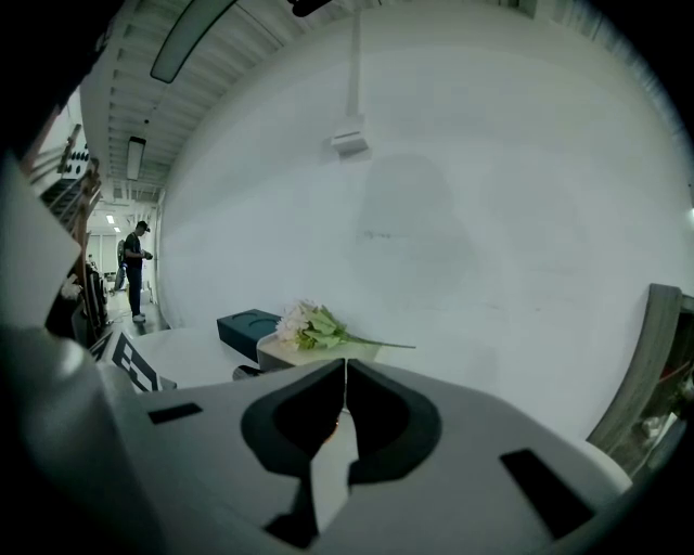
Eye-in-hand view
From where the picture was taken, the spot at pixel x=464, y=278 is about 0.294 metres away.
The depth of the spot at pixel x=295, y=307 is 0.328 metres.
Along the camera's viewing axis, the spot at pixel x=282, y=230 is 0.474 metres out.
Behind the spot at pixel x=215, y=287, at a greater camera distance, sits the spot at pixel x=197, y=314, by 0.162 metres.
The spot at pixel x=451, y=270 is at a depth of 0.303 metres.
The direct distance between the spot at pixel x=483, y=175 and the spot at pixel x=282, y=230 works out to 0.539 metres.
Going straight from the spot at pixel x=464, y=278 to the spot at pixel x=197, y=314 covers 1.416 metres.
